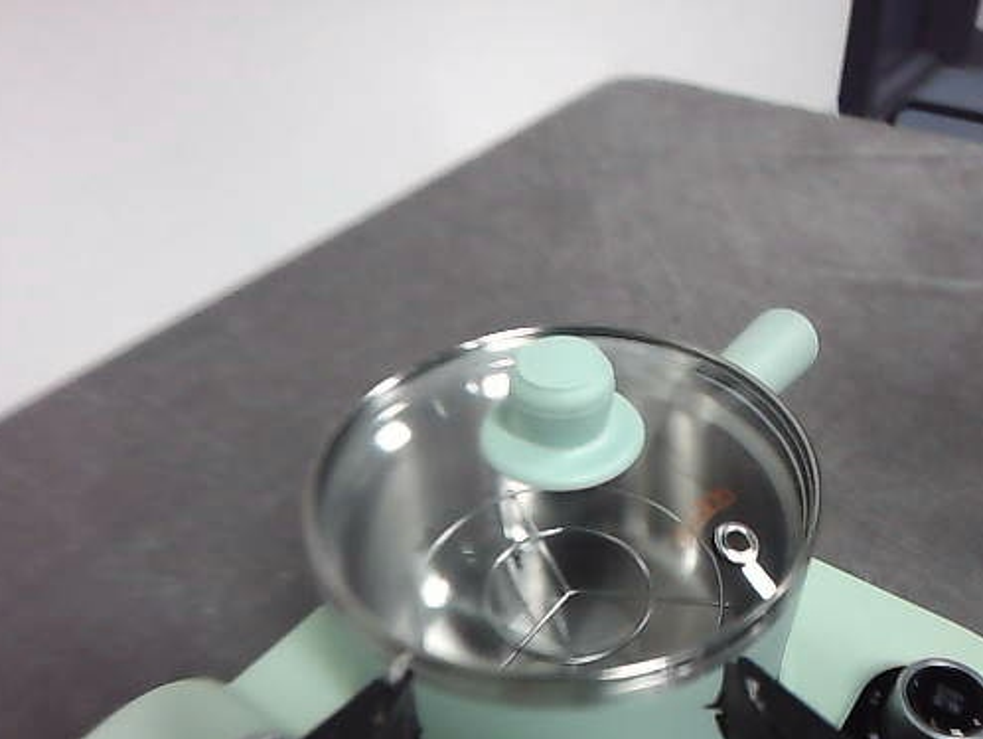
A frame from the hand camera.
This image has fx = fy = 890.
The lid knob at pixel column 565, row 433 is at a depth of 254 millimeters.
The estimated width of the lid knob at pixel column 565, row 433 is 41 millimeters.
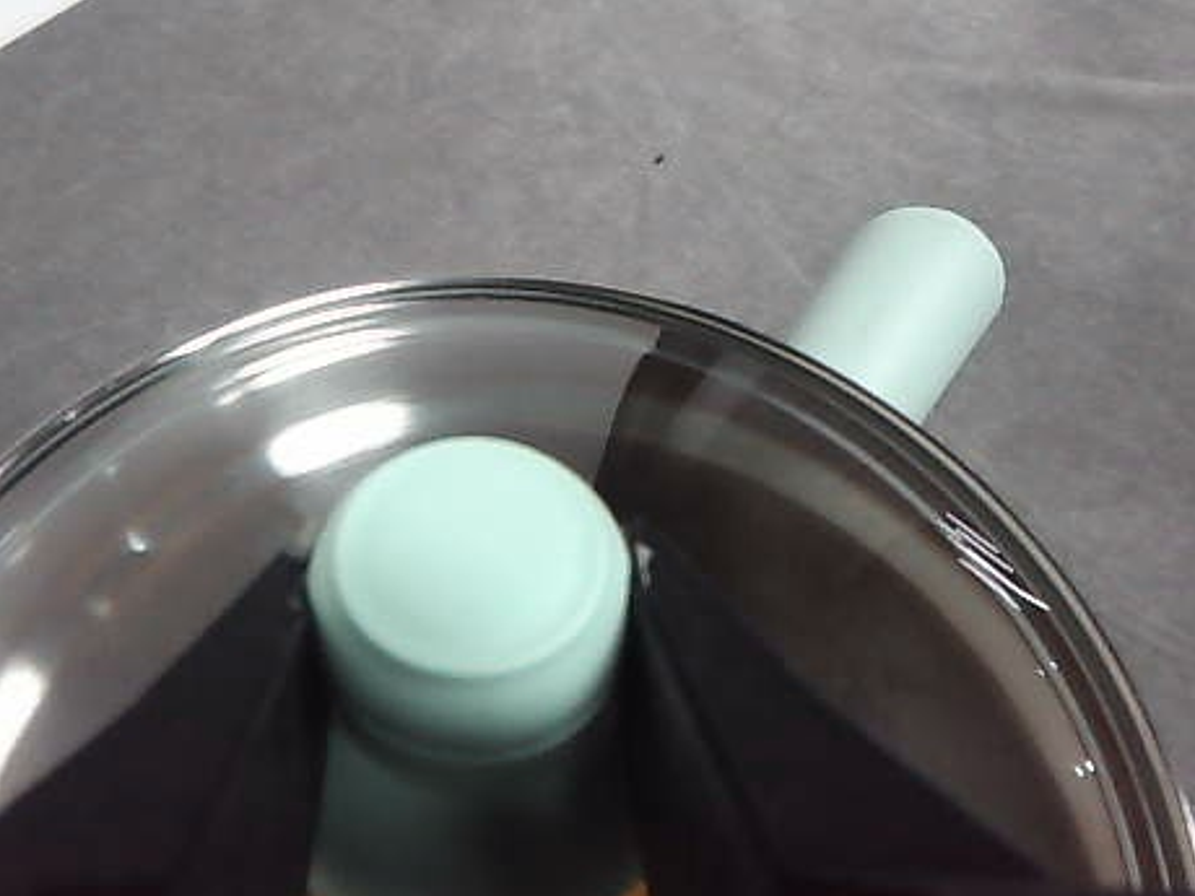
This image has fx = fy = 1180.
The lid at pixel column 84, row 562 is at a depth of 169 millimeters.
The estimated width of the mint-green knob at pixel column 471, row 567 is 27 millimeters.
